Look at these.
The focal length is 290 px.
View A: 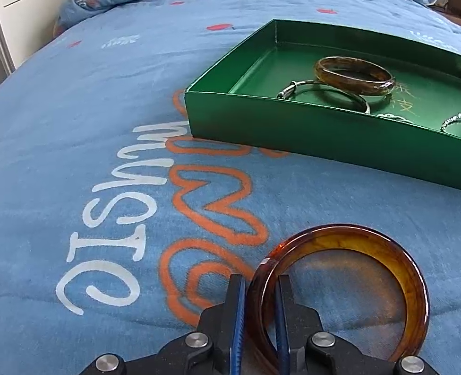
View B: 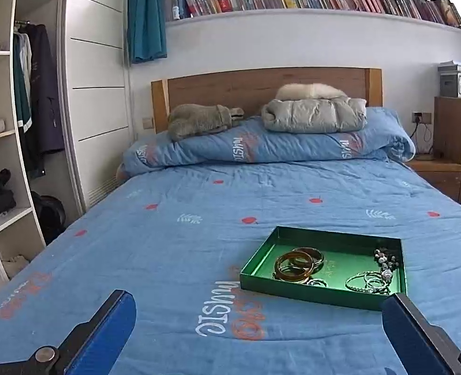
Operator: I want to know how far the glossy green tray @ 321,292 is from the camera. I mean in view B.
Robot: 44.3 centimetres.
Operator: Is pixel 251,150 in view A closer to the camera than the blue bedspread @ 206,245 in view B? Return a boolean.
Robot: True
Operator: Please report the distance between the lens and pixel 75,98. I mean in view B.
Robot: 140.4 centimetres.
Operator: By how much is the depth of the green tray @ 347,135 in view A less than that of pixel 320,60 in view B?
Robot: 159.2 centimetres.
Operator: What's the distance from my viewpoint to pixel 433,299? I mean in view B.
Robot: 39.6 centimetres.
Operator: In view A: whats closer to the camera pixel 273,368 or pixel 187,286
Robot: Pixel 273,368.
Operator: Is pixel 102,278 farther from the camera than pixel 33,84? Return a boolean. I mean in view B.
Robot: False
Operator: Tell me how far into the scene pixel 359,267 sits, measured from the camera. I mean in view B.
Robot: 53.4 centimetres.
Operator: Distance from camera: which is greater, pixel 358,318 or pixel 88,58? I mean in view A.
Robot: Pixel 88,58.
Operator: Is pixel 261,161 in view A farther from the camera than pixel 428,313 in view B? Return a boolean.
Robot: False
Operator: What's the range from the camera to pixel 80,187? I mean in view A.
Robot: 17.8 centimetres.
